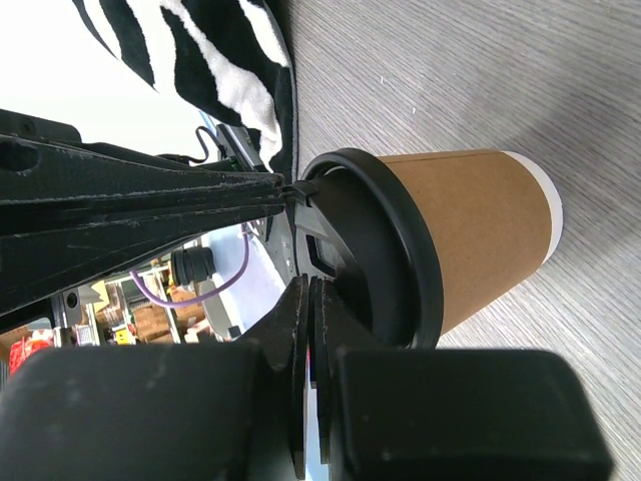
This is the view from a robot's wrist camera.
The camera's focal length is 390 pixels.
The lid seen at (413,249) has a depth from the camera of 11.6 centimeters.
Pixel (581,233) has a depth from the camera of 16.2 centimeters.
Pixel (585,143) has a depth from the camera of 15.1 centimeters.
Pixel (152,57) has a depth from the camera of 35.3 centimeters.
